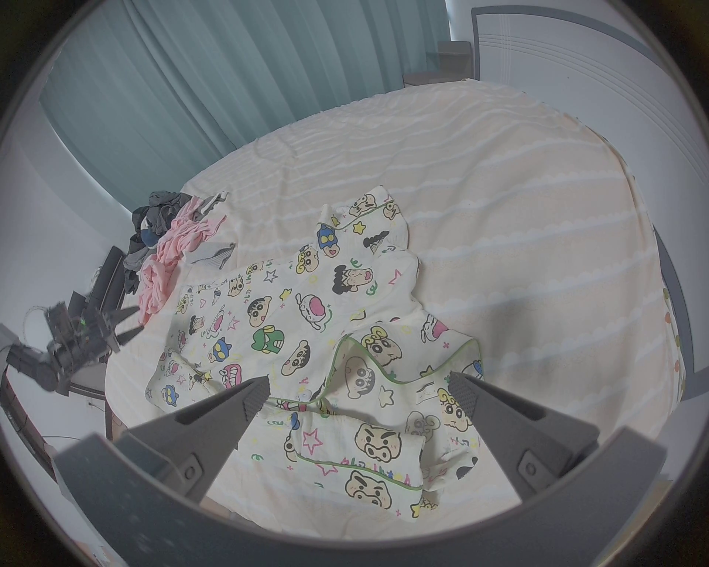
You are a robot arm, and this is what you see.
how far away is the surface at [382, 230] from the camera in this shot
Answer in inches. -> 11.8 in.
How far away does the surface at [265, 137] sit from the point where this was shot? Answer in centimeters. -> Somewhere near 82.1 cm.
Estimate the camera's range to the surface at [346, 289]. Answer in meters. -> 0.270 m from the camera.
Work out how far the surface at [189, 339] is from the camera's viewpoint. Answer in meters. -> It's 0.320 m away.
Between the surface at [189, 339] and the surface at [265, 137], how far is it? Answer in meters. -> About 1.051 m apart.
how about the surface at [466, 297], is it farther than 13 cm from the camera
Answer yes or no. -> Yes
